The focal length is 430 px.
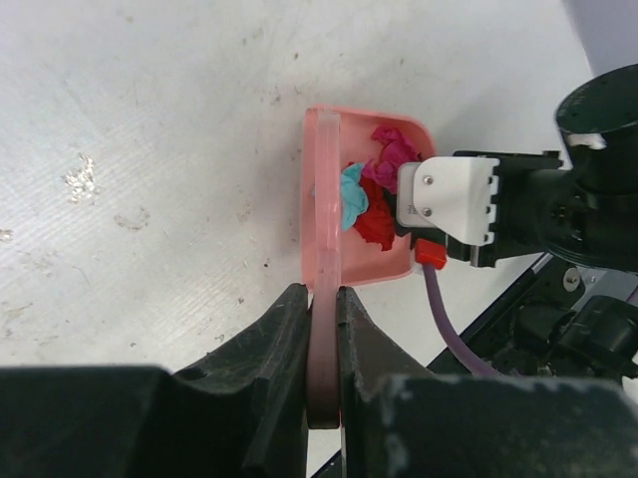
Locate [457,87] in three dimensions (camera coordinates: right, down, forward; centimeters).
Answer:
(14.3, -15.7, 43.9)

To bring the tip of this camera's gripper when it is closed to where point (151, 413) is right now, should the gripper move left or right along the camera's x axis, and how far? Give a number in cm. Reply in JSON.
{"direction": "left", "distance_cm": 1.7}

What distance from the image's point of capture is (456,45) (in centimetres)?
43.3

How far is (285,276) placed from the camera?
401 mm

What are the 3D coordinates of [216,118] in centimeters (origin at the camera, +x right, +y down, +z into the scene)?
(-8.4, -10.1, 36.3)

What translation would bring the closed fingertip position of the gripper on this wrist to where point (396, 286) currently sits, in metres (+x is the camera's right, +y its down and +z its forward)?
(0.079, 0.030, 0.294)

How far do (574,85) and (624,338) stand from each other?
0.30 m

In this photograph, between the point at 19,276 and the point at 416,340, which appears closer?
the point at 19,276

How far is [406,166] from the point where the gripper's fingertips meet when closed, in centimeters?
15.5

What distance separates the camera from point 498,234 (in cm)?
30.4

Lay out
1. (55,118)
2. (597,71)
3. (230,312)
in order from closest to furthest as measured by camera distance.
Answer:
(55,118) → (230,312) → (597,71)

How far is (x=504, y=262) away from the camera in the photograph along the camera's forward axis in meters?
0.49

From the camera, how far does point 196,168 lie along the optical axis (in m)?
0.36

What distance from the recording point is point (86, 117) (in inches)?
13.03

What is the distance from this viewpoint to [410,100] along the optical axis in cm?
42.2

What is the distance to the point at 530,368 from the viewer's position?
50.4cm

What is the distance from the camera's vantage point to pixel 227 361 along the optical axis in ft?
0.27

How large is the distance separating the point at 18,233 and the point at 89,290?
0.06m

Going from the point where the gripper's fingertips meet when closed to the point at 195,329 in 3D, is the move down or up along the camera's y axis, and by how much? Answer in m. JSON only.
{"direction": "down", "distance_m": 0.060}

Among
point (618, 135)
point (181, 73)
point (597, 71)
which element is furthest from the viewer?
point (597, 71)

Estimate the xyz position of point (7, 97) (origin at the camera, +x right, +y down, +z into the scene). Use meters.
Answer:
(-0.220, -0.100, 0.313)

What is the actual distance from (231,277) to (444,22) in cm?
32.4

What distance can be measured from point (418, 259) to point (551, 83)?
360 mm

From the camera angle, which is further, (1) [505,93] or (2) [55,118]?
(1) [505,93]

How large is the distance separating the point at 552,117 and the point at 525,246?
0.26 metres

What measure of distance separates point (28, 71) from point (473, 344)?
0.48 meters
